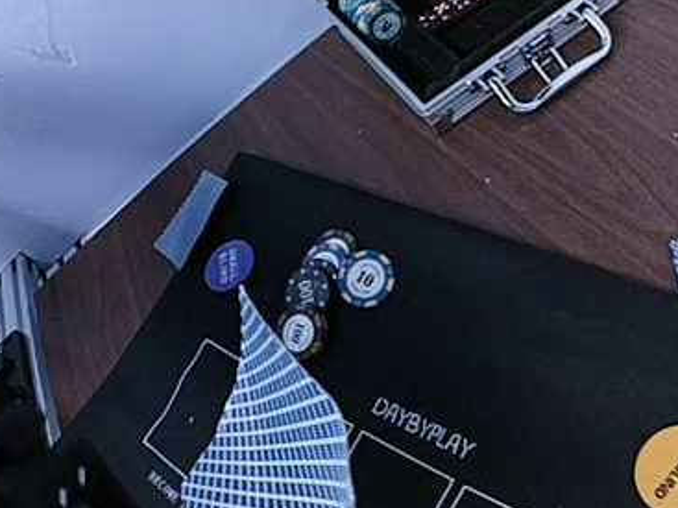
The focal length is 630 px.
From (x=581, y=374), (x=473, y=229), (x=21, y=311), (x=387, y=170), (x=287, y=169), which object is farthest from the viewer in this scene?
(x=21, y=311)

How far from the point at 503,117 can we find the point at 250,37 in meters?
0.317

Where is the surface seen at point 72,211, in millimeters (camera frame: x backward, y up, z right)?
(-687, 47, -310)

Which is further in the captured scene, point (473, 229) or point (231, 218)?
point (231, 218)

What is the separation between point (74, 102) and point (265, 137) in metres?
0.218

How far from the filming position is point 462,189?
1.431 ft

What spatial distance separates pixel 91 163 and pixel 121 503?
513 millimetres

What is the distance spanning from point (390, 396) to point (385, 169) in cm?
18.2

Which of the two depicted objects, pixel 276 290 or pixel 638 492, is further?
pixel 276 290

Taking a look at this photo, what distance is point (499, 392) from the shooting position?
0.349 m

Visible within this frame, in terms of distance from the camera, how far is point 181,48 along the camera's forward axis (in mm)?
619

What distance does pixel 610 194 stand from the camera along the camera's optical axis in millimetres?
378

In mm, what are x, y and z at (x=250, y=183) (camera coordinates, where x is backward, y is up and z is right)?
(-524, 59, -75)

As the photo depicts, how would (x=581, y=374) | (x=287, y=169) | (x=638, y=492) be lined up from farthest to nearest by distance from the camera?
(x=287, y=169) → (x=581, y=374) → (x=638, y=492)

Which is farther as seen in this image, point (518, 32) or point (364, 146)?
point (364, 146)

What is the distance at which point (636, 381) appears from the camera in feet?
1.025

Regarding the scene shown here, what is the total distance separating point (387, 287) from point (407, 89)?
6.09 inches

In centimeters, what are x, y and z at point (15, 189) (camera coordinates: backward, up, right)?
(-63.6, 6.8, -36.1)

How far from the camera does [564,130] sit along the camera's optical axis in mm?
418

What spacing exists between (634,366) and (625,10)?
0.294 metres

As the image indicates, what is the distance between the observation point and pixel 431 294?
1.316 feet

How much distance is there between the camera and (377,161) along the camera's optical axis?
1.594 ft

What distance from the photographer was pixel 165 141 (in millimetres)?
681
